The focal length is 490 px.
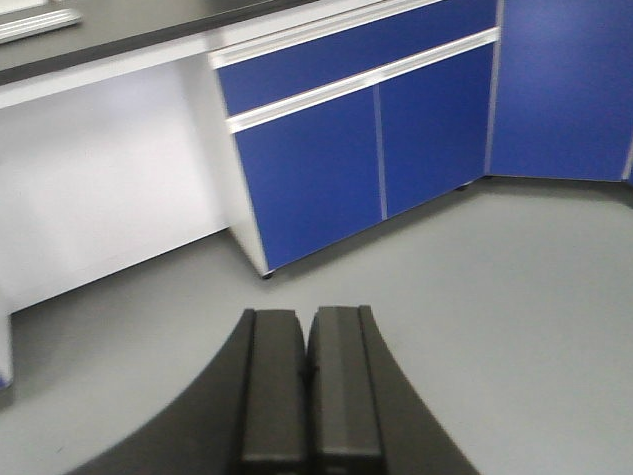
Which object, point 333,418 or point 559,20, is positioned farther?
point 559,20

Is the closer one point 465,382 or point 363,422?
point 363,422

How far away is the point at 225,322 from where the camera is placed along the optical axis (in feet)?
4.376

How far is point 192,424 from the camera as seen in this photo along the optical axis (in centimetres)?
7.8

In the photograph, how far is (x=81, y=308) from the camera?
1452 mm

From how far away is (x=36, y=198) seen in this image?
1.294 metres

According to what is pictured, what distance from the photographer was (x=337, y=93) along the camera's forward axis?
1.169m

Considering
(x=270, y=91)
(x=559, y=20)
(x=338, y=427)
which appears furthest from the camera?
(x=559, y=20)

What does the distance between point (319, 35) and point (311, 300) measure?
680mm

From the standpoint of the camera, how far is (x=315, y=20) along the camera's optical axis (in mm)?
1050

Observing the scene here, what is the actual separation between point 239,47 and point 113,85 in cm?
43.8

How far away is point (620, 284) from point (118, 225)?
4.448ft

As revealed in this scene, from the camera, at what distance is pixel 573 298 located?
4.062 ft

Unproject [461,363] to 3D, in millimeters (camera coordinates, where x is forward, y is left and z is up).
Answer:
(1134, -325, -282)

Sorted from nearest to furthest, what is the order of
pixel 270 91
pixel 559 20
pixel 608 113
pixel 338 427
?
pixel 338 427
pixel 270 91
pixel 559 20
pixel 608 113

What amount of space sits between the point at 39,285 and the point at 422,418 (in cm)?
157.5

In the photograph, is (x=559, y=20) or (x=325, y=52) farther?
(x=559, y=20)

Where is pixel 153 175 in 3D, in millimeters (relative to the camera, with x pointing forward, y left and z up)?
(1415, 471, 179)

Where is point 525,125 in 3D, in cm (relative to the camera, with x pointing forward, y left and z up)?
(144.5, -60.7, 32.7)

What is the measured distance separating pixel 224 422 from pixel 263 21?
1.026 m

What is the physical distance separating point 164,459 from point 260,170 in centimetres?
112.9

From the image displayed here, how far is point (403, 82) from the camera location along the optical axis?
124.7cm

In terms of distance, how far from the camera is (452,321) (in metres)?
1.231
